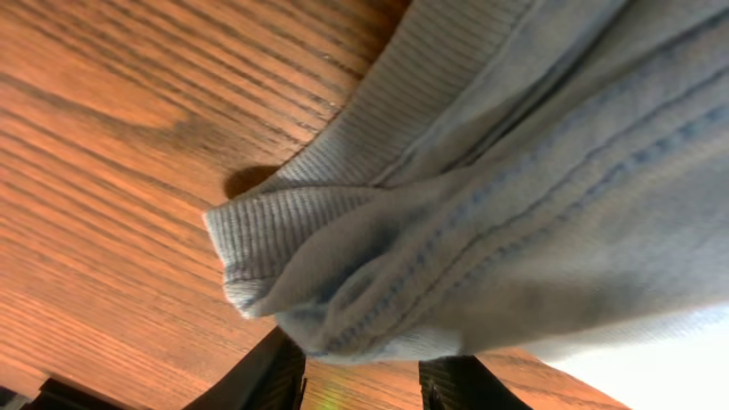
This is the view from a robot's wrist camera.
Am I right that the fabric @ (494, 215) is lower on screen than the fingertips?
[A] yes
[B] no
[B] no
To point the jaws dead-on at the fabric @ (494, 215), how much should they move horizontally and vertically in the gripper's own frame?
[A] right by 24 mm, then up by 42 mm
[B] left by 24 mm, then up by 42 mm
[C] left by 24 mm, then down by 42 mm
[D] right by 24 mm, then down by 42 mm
[A] right by 24 mm, then up by 42 mm
